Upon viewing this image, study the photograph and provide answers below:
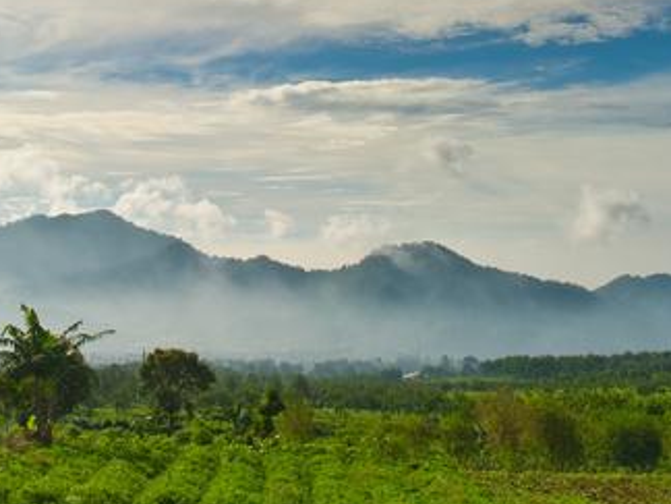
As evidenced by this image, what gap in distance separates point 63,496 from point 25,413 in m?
43.2

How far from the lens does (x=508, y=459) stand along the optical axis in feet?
244

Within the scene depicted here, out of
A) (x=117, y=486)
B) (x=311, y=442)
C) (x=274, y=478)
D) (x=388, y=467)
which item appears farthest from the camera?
(x=311, y=442)

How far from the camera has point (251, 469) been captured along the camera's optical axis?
154 feet

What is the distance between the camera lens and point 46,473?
37545 mm

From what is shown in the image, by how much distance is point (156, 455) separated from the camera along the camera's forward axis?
49.5 m

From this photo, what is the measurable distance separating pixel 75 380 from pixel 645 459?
42.9 m

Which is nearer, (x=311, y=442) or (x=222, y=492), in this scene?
(x=222, y=492)

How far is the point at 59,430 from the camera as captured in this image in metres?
65.2

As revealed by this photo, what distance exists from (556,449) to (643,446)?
754 centimetres

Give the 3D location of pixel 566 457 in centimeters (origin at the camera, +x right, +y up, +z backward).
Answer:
(1620, -1478, -7489)

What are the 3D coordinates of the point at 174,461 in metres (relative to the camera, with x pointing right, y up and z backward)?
(-8.04, -10.50, -48.65)

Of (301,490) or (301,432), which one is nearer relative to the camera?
(301,490)

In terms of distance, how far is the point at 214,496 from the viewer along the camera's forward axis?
113ft

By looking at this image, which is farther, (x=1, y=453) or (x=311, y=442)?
(x=311, y=442)

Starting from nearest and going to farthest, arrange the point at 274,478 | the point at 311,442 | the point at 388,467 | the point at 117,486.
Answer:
the point at 117,486, the point at 274,478, the point at 388,467, the point at 311,442

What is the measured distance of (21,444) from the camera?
4861 centimetres

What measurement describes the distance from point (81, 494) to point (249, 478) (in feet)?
39.0

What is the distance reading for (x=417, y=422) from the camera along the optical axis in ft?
251

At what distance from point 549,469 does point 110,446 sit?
119 ft

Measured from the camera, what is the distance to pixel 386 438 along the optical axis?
73.5 metres

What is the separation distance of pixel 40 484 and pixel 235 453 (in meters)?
22.7

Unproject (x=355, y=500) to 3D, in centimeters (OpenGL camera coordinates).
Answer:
(61, -907, -3657)
